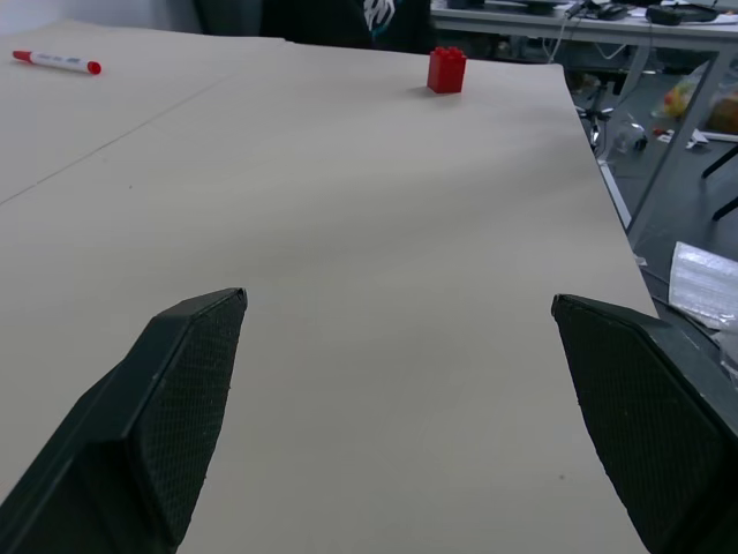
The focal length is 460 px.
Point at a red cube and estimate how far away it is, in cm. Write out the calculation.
Location: (446, 66)
Opposite edges: (444, 92), (449, 49)
Size in pixels = sqrt((449 - 444)^2 + (92 - 49)^2) = 43 px
True size: about 4.7 cm
Distance from the camera = focal length * true size / size in pixels = 460 * 4.7 / 43 = 50.3 cm
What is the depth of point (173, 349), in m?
0.069
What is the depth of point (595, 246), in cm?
28.6
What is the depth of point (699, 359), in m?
0.067
